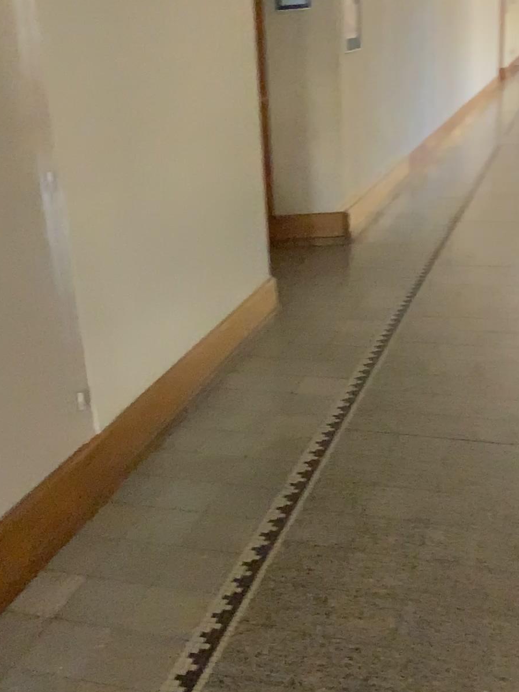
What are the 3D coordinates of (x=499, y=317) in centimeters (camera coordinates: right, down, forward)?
(118, -14, 454)

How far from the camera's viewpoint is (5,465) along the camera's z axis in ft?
8.38

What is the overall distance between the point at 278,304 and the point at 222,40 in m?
1.52

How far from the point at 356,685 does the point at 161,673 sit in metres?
0.47

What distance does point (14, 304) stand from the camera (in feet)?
8.37

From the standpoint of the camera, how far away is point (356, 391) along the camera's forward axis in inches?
150

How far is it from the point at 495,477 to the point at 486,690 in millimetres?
1036

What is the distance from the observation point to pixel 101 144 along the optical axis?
116 inches

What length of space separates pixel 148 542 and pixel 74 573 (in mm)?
247

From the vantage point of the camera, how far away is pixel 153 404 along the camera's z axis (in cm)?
338

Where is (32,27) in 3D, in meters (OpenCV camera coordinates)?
(-0.63, -0.89, 2.53)

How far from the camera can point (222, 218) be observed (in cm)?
399

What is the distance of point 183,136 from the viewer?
3569 mm

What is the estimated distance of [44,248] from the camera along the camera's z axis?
8.80 ft

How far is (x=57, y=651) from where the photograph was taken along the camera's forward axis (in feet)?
7.66

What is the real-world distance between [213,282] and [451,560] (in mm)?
1743

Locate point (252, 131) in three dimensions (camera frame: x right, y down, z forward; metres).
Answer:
(-0.03, -1.01, 4.28)
